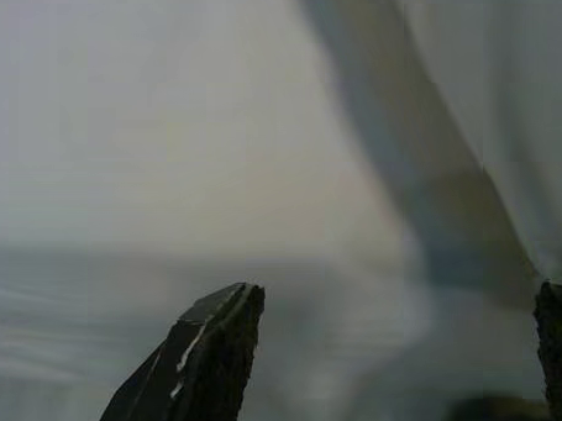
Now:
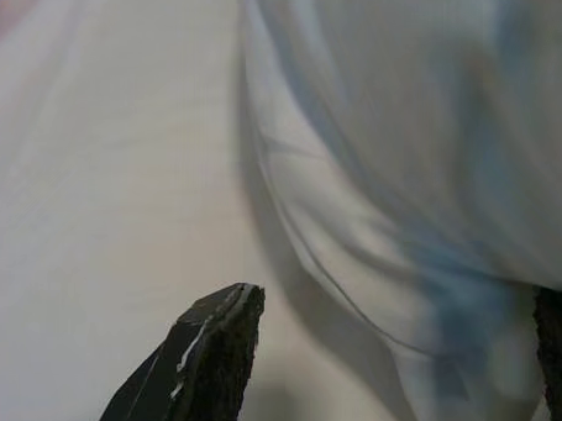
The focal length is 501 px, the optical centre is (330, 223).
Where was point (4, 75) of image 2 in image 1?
out of view
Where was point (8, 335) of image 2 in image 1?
out of view
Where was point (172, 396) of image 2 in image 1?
on the gripper
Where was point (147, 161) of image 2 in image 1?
out of view
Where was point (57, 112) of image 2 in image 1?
out of view
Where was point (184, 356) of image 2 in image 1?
on the gripper
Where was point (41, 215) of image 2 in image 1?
out of view
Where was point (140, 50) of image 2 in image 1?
out of view
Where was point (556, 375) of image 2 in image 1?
on the gripper
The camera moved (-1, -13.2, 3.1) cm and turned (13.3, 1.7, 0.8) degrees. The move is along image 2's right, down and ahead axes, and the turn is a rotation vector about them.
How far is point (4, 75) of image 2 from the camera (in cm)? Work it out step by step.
In image 1: out of view, so can't triangulate
Estimated depth ≈ 29.3 cm
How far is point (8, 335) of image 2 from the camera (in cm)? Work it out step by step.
In image 1: out of view, so can't triangulate
Estimated depth ≈ 19.6 cm
